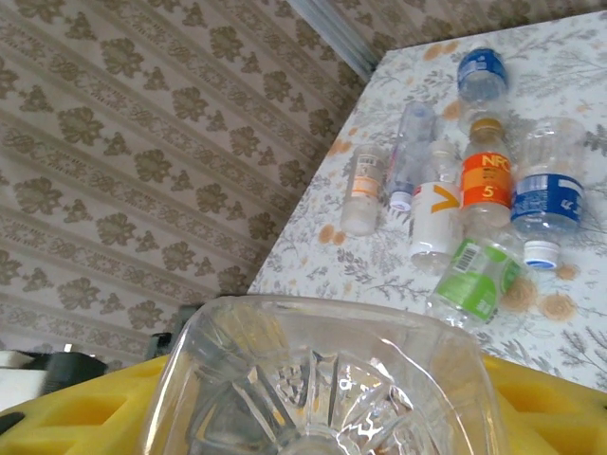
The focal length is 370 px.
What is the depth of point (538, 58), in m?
0.52
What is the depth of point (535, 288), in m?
0.40
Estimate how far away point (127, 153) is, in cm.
68.5
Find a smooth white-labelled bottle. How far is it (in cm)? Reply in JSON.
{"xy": [365, 182], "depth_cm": 60.0}
